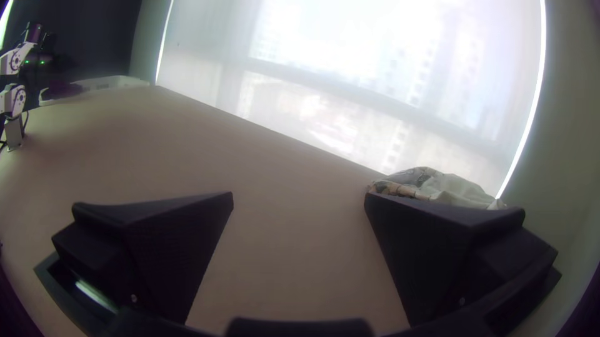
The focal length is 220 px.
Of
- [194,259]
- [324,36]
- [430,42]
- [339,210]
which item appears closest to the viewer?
[194,259]

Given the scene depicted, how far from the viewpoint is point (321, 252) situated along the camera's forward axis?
0.810 feet

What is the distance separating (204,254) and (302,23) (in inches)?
32.20

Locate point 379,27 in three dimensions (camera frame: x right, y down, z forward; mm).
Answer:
(269, -397, 627)

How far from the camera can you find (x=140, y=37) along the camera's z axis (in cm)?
117.0

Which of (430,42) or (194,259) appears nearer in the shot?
(194,259)

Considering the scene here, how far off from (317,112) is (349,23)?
353mm

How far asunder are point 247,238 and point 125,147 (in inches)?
12.15

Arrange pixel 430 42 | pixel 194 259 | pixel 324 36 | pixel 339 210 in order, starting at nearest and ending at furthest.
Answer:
pixel 194 259 < pixel 339 210 < pixel 430 42 < pixel 324 36

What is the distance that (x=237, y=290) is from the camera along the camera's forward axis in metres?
0.17

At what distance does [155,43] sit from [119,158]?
124.1 centimetres

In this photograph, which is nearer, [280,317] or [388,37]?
[280,317]

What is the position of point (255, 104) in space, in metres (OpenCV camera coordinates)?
(-0.188, -0.162, 0.882)

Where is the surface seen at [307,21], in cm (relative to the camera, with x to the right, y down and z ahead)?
(2.7, -45.5, 71.2)

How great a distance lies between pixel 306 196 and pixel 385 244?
0.28 meters

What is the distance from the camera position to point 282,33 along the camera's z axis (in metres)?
0.76

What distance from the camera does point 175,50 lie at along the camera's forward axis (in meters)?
1.00

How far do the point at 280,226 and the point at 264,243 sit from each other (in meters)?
0.04

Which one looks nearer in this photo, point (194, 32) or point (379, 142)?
point (379, 142)

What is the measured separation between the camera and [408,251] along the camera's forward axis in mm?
64

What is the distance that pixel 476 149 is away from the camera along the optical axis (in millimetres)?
574

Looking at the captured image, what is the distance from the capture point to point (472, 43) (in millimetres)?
498

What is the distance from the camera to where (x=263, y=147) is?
0.50m
